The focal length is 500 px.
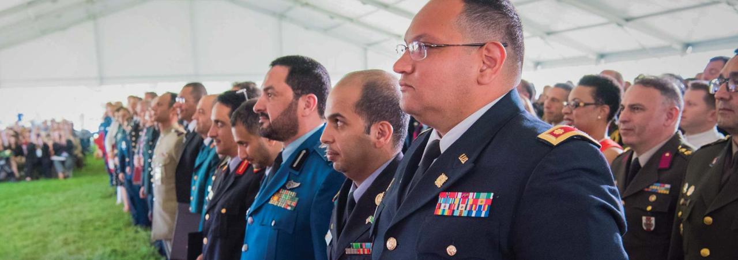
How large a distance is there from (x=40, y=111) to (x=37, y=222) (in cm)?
948

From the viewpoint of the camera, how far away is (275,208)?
229cm

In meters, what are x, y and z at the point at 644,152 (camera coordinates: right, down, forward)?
(1.52, 0.13, 2.78)

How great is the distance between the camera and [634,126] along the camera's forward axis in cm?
277

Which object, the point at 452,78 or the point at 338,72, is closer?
the point at 452,78

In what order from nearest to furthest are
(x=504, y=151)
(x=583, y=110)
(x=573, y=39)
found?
1. (x=504, y=151)
2. (x=583, y=110)
3. (x=573, y=39)

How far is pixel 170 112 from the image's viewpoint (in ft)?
17.2

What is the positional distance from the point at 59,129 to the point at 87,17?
4.42 meters

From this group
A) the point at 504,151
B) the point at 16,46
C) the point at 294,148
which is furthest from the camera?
the point at 16,46

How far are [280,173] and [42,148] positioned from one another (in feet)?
48.5

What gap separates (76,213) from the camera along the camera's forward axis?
8805mm

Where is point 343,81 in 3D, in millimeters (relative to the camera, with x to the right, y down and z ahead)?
(-106, -201, 2084)

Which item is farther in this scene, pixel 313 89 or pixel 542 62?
pixel 542 62

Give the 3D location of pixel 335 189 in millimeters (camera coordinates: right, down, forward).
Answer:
(-150, 268, 2287)

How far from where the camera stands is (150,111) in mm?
6027

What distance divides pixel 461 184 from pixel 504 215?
0.44 feet

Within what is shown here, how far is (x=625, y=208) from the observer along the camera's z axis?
2.68 metres

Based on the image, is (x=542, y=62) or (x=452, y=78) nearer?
(x=452, y=78)

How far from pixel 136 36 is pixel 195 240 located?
17104 millimetres

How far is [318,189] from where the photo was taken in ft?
7.38

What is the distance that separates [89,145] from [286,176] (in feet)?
61.1

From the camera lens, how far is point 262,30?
19.5 meters

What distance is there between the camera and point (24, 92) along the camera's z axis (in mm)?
16328
